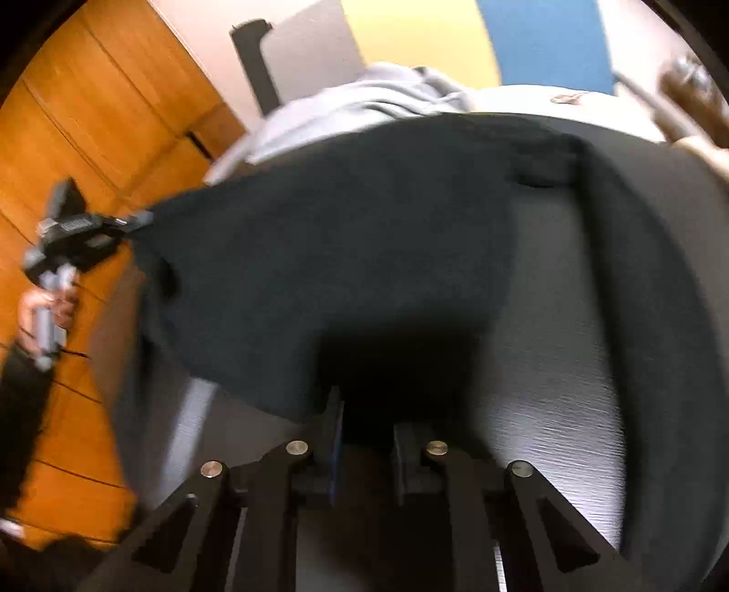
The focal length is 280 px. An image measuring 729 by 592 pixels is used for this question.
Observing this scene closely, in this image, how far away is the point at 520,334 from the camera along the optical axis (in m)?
0.129

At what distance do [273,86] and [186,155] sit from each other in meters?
0.516

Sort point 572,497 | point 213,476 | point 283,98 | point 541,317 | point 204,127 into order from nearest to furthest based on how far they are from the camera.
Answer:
point 213,476
point 572,497
point 541,317
point 283,98
point 204,127

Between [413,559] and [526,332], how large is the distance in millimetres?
124

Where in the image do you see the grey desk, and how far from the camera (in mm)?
[555,387], 109 mm

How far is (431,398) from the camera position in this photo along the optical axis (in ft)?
0.422

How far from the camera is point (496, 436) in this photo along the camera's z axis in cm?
11.0

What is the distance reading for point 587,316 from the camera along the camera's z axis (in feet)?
0.382

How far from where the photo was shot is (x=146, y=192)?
830 millimetres

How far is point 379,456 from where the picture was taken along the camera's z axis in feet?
0.404

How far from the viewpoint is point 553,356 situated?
11.6 cm

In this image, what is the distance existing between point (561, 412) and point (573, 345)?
35 millimetres

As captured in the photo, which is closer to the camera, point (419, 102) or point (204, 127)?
point (419, 102)

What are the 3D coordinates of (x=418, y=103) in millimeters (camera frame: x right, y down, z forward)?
(131, -518, 519)

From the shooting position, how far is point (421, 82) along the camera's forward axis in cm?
51.3

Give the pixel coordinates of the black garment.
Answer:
[342,251]

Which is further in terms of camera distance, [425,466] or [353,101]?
[353,101]

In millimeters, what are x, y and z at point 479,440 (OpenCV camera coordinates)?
(52, 55, 112)

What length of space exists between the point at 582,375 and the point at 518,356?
0.037 meters
